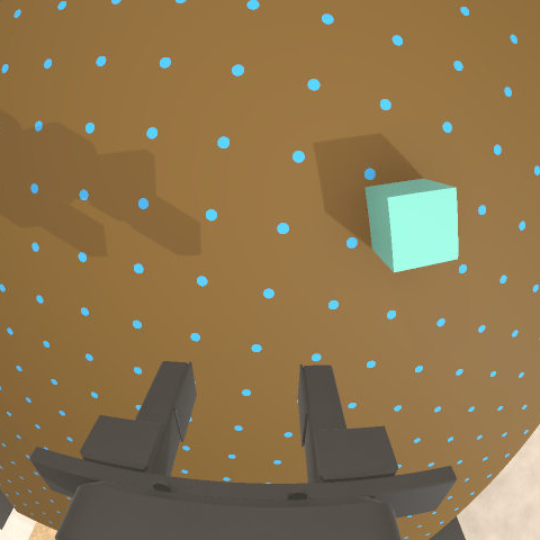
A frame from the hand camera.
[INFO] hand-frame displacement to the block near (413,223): 3 inches to the right; 2 inches up; 1 inch forward.
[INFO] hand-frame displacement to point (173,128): 2 inches to the left; 4 inches up; 3 inches forward.
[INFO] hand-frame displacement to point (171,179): 2 inches to the left; 3 inches up; 3 inches forward.
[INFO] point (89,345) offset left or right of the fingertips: 5 inches to the left.
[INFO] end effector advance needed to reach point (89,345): 3 inches.
